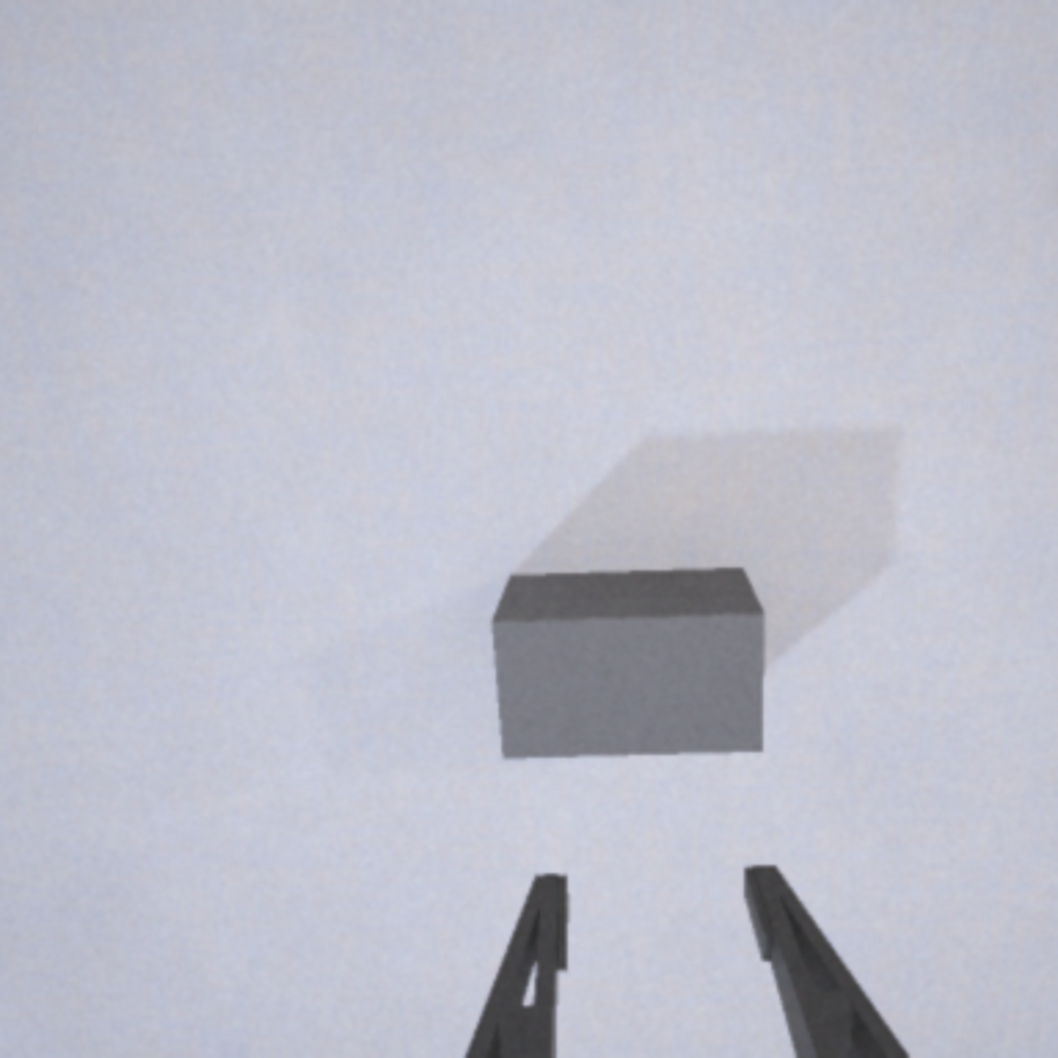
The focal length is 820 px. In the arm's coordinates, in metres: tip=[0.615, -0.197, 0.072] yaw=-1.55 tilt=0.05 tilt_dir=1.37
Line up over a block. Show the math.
Block: at (629, 662)
Spot straight below the gripper: (644, 700)
Gap right in the image ≈ -0.003 m
Gap up in the image ≈ 0.010 m
Image right, in the arm's axes = (cos(yaw), sin(yaw)) = (cos(-1.55), sin(-1.55)) = (0.021, -1.000)
Image up, in the arm's axes = (-sin(yaw), cos(yaw)) = (1.000, 0.021)
Move = gap right × image right + gap up × image up = -0.003 × (0.021, -1.000) + 0.010 × (1.000, 0.021) = (0.010, 0.003) m
New position = tip + move = (0.615, -0.197) + (0.010, 0.003) = (0.625, -0.194) m
Length of the move = √(0.010² + 0.003²) = 0.010 m
Already lined up (within 0.02 m)? 0.010 < 0.02, so yes
